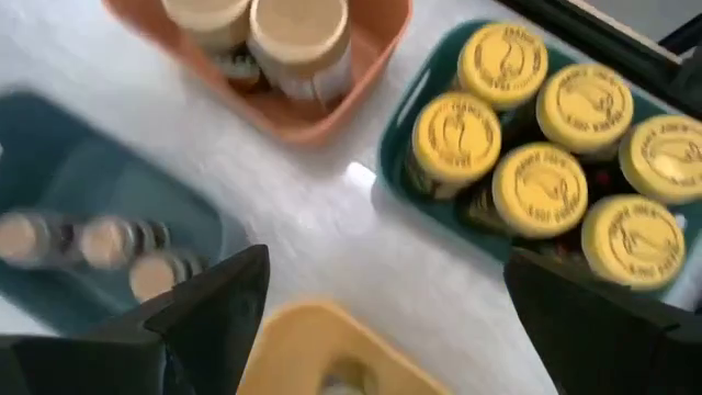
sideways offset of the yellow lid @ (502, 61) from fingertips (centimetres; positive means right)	8
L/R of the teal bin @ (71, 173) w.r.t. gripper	left
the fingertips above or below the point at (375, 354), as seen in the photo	above
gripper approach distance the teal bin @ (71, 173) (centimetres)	20
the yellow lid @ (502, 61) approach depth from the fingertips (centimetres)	13
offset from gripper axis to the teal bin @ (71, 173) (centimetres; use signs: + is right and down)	-26, 3
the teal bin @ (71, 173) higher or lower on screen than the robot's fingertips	higher
